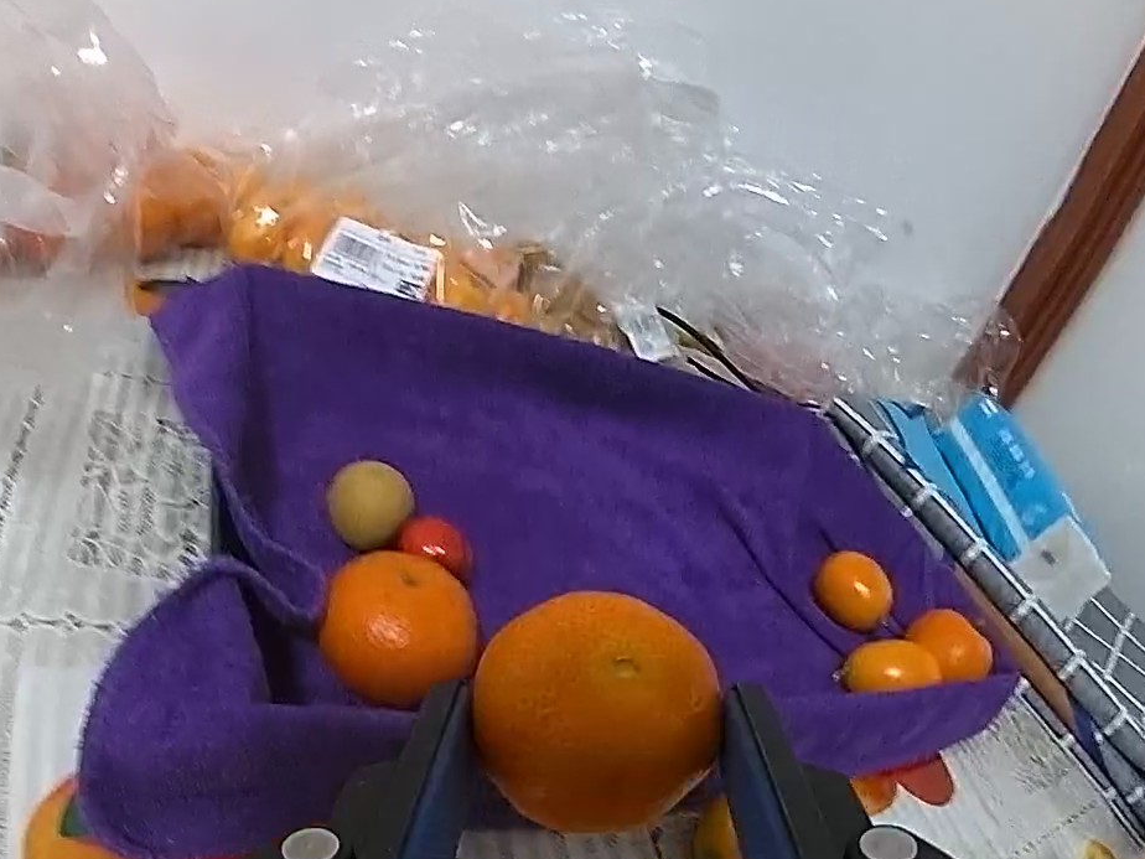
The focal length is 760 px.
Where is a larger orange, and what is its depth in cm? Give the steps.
Location: (591, 691)
Endpoints: (473, 712), (720, 712)
Apparent span = 720 - 473 = 247 px
True span ≈ 3.8 cm
Depth = focal length · true span / apparent span = 760 · 3.8 / 247 = 11.7 cm
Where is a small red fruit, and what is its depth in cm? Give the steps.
Location: (425, 534)
Endpoints: (403, 527), (471, 559)
Apparent span = √((471 - 403)² + (559 - 527)²) = 75 px
True span ≈ 2.3 cm
Depth = focal length · true span / apparent span = 760 · 2.3 / 75 = 23.3 cm
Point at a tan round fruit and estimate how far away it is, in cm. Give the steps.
Location: (371, 495)
Endpoints: (337, 533), (400, 471)
Apparent span = √((400 - 337)² + (533 - 471)²) = 88 px
True span ≈ 2.7 cm
Depth = focal length · true span / apparent span = 760 · 2.7 / 88 = 23.3 cm
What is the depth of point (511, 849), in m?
0.180
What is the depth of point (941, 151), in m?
0.563
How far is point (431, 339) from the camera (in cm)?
31.3
